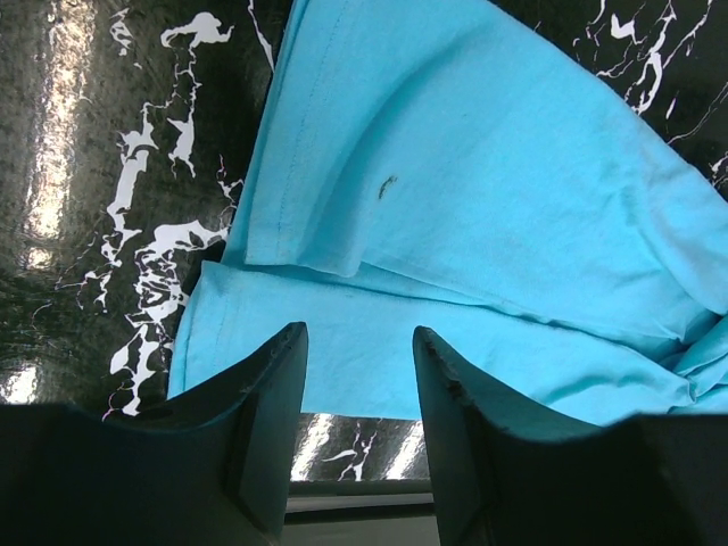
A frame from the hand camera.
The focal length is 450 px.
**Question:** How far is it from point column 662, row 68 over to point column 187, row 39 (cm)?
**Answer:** 22.5cm

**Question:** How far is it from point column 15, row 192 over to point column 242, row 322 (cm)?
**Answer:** 9.6cm

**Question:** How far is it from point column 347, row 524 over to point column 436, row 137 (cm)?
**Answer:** 28.5cm

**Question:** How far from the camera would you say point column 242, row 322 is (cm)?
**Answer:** 20.0cm

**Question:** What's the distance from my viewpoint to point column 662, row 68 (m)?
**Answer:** 0.223m

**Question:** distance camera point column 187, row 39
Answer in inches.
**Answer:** 5.9in

